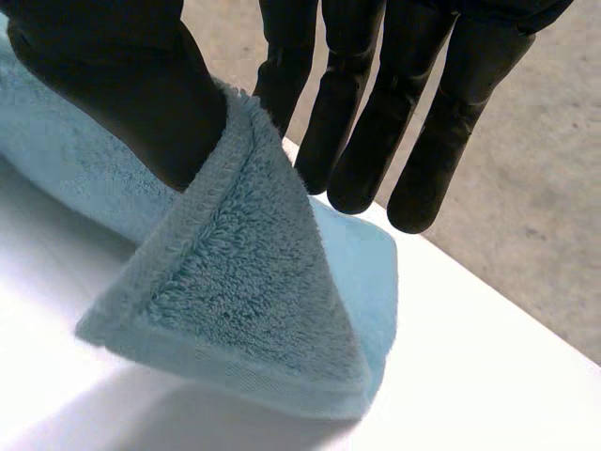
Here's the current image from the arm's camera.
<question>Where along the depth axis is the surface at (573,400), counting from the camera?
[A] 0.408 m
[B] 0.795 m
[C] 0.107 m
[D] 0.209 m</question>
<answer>[A] 0.408 m</answer>
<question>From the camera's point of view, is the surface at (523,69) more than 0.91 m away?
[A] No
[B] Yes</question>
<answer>[A] No</answer>
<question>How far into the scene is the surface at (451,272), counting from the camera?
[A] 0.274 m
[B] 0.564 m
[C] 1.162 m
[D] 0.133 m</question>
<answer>[B] 0.564 m</answer>
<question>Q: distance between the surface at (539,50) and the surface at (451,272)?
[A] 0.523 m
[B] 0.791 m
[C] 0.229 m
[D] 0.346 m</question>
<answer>[D] 0.346 m</answer>
